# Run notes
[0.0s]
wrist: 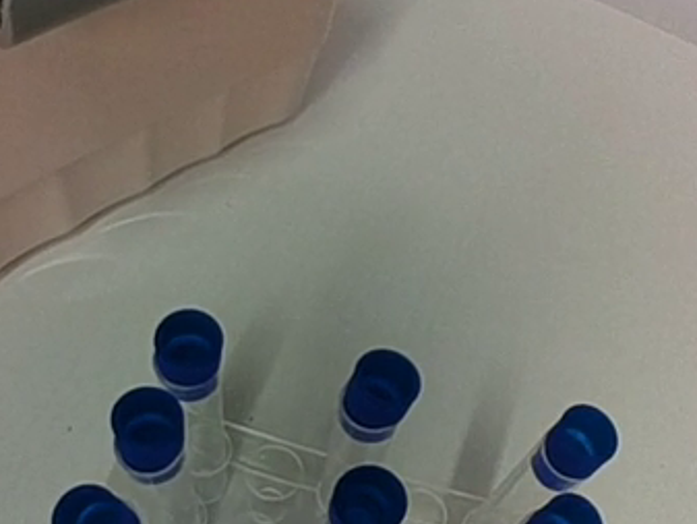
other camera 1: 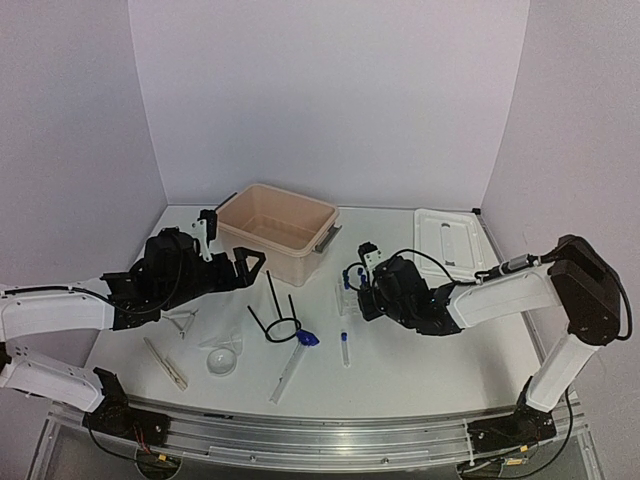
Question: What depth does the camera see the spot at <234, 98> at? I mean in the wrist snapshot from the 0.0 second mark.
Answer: 251 mm

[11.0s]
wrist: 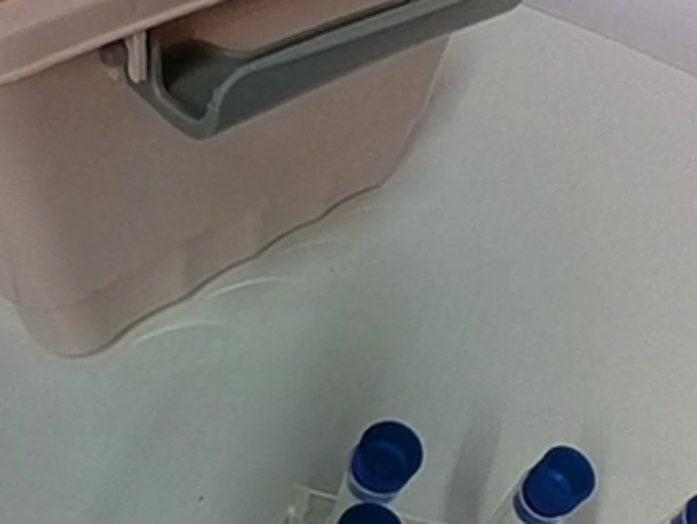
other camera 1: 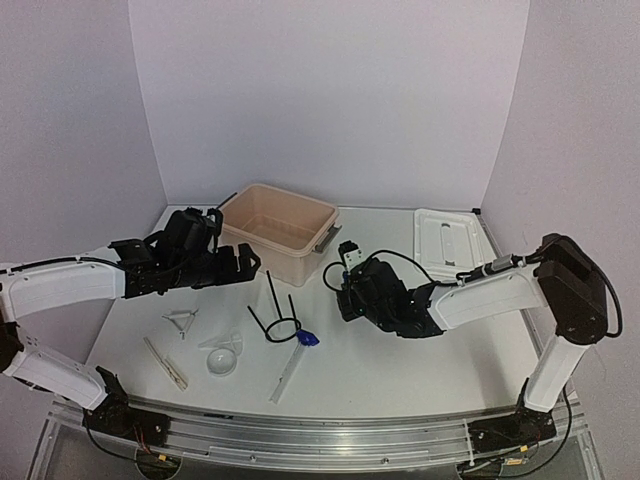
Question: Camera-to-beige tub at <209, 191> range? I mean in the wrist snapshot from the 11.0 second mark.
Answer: 207 mm

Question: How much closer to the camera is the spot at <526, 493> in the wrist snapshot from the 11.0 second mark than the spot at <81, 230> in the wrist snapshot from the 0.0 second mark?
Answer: 109 mm

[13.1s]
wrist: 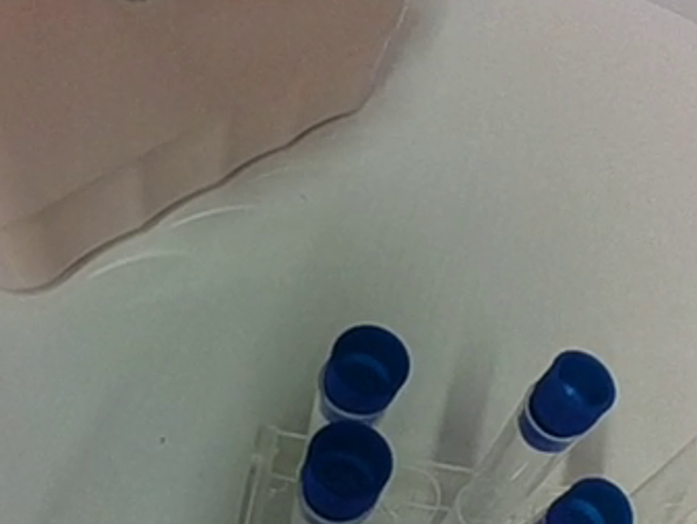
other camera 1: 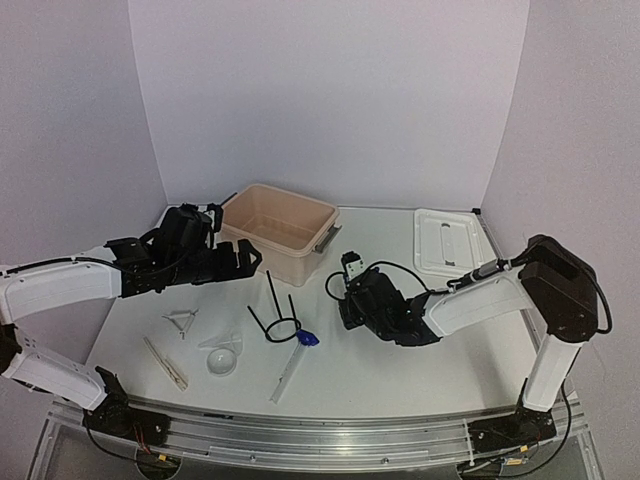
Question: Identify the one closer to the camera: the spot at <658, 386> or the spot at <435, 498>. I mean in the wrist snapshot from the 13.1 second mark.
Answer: the spot at <435, 498>

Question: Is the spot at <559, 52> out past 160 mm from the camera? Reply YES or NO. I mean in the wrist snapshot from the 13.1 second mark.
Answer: YES

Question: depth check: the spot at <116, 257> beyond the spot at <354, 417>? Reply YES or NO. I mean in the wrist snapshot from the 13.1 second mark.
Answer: YES

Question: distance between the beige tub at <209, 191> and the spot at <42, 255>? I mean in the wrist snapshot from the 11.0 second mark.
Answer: 53 mm

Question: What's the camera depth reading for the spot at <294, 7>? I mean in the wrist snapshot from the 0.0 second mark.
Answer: 232 mm

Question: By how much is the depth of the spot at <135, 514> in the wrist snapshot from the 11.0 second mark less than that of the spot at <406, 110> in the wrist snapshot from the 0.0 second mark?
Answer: 116 mm

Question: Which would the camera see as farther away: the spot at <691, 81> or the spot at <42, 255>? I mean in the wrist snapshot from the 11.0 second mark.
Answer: the spot at <691, 81>

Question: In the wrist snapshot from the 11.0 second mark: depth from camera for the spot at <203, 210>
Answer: 213 mm

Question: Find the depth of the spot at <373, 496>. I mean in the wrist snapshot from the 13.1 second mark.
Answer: 94 mm

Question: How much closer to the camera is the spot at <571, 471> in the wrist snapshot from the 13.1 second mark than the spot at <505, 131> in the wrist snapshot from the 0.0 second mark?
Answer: 118 mm

